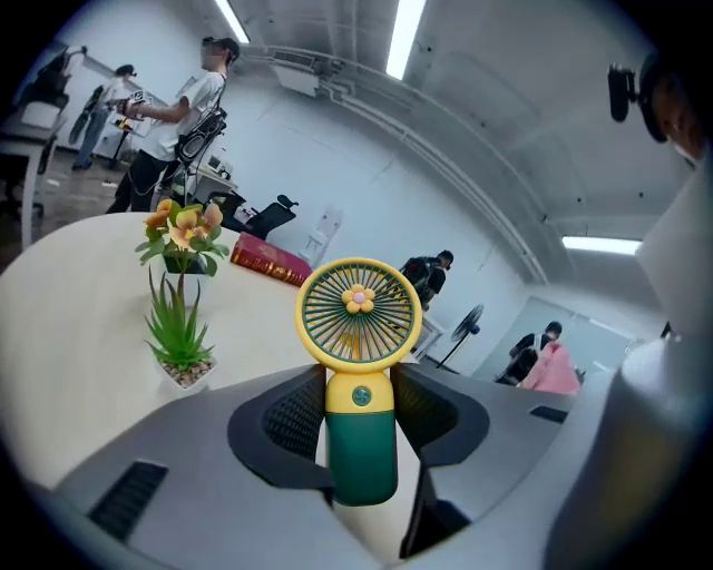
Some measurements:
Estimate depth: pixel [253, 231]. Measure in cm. 186.3
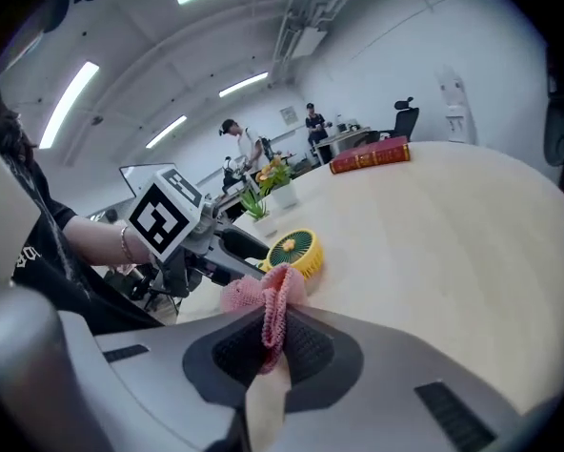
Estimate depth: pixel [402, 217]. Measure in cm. 18.9
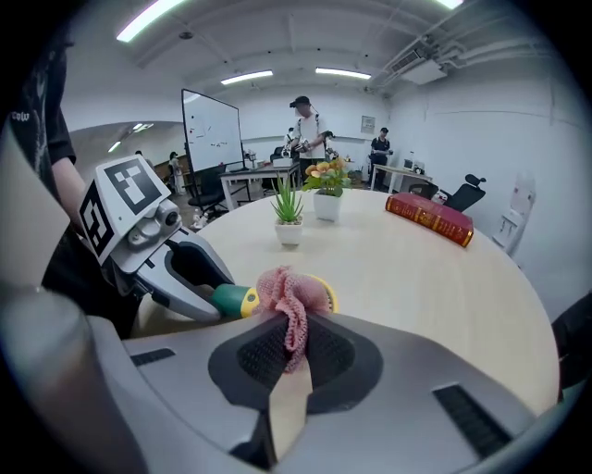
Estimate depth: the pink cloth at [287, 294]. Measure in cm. 10.2
